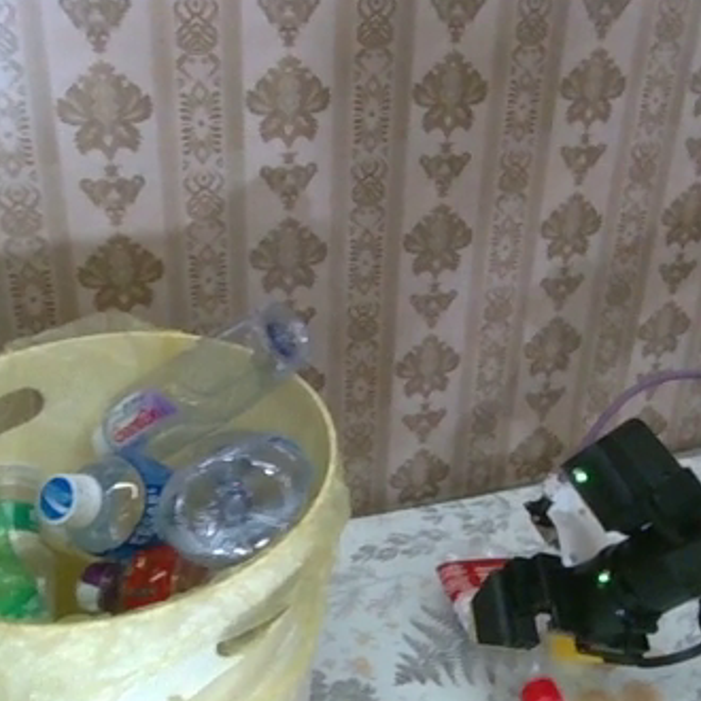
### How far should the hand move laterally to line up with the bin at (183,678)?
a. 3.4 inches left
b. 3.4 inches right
a. 3.4 inches left

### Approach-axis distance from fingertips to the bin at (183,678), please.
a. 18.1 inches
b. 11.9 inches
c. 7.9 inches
c. 7.9 inches

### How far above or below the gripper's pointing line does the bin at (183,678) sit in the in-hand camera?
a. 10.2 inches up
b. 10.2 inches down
b. 10.2 inches down

